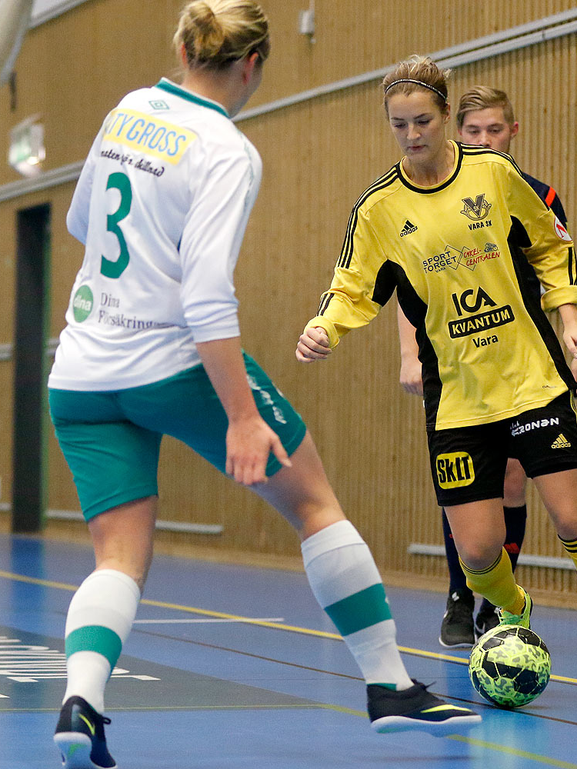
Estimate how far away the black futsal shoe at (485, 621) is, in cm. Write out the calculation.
Edge pixels: (482, 598), (482, 635)
True size parallel to the image plane ≈ 14.2 cm
Apparent size = 635 − 598 = 37 px
Focal length ≈ 2760 px
Depth = focal length × true size / apparent size = 2760 × 14.2 / 37 = 1059.2 cm
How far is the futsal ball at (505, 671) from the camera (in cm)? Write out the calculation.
Edge pixels: (509, 625), (509, 708)
True size parallel to the image plane ≈ 23.8 cm
Apparent size = 708 − 625 = 83 px
Depth = focal length × true size / apparent size = 2760 × 23.8 / 83 = 791.4 cm
